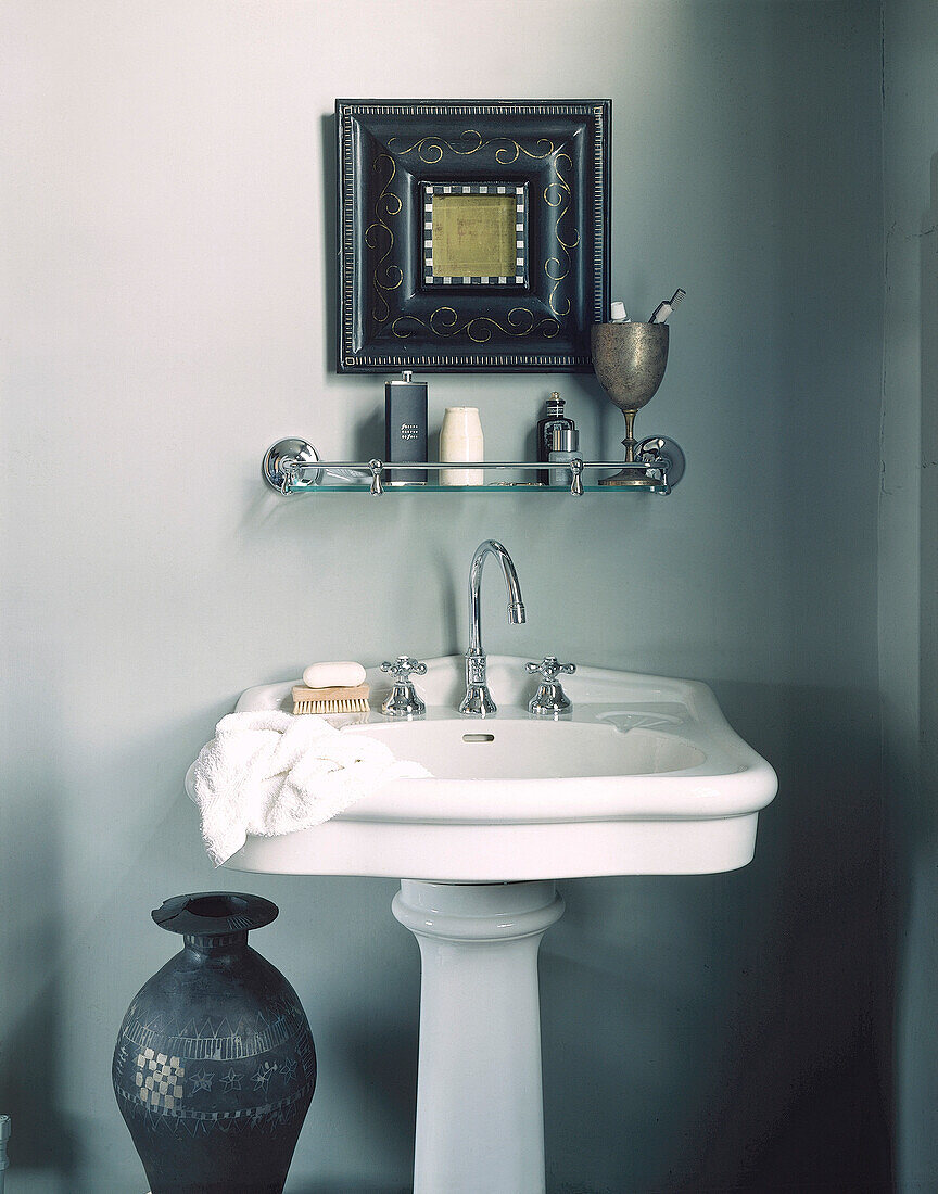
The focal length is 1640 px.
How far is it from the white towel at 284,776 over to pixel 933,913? Approx. 79 cm
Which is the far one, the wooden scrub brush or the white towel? The wooden scrub brush
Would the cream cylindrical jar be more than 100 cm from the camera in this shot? Yes
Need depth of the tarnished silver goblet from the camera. Approx. 202 cm
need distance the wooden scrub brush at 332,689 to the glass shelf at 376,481 Approx. 26 cm
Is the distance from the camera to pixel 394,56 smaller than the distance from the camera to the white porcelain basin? No
